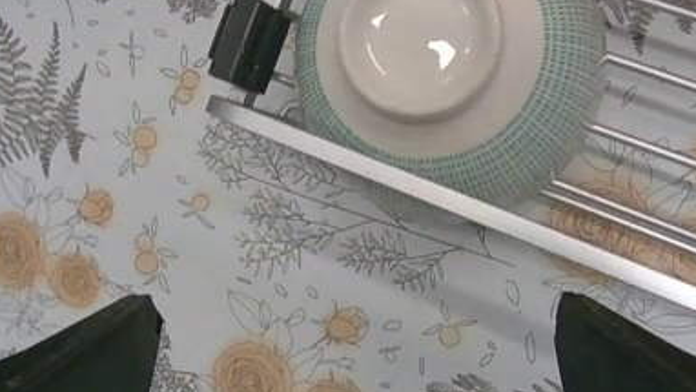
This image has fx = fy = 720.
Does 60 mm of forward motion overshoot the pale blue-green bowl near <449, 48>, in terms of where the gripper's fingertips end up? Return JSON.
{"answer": false}
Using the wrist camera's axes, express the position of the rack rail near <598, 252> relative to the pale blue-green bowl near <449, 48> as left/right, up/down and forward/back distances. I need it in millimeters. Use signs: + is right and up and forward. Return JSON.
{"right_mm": 42, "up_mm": -58, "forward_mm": -2}
